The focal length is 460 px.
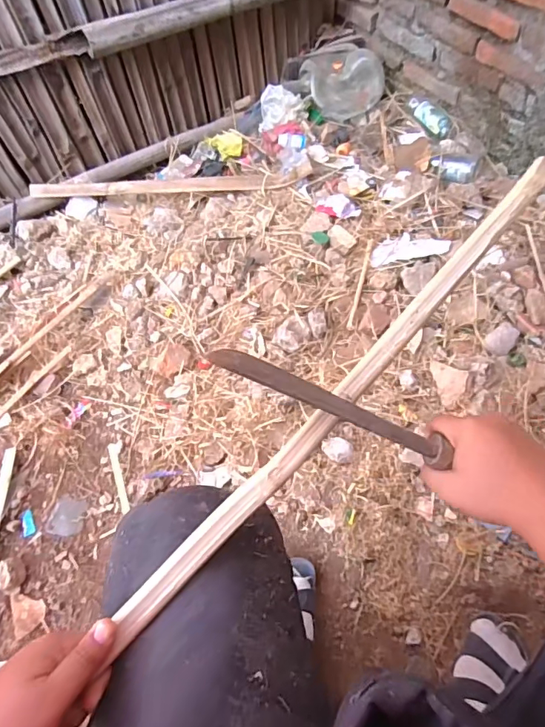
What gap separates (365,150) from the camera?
1291 mm

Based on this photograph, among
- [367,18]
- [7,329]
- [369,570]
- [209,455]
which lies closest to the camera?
[369,570]

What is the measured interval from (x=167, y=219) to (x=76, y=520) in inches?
29.69

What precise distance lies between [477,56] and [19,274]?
48.87 inches

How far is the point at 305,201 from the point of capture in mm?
1194

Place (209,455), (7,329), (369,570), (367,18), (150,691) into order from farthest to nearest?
(367,18)
(7,329)
(209,455)
(369,570)
(150,691)

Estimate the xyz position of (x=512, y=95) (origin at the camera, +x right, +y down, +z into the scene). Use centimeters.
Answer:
(58.4, -65.3, 110.4)

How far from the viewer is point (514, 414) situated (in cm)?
82.1

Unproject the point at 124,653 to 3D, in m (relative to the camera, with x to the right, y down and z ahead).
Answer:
(-0.116, 0.230, 0.373)

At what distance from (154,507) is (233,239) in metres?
0.834

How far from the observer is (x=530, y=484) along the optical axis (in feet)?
1.147

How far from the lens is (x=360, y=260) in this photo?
1.072 meters

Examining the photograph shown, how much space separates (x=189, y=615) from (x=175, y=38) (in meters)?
1.334

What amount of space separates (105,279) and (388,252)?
0.674 m

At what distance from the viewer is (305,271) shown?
107.7 cm

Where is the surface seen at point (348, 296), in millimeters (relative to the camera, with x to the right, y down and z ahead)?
(169, -149, 1022)

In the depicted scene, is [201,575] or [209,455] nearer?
[201,575]

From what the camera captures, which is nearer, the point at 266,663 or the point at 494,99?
the point at 266,663

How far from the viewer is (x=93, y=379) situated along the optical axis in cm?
100.8

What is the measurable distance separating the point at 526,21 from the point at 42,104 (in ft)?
3.672

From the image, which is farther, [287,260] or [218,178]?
[218,178]

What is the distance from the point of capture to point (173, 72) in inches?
49.12

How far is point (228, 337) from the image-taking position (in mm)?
1006
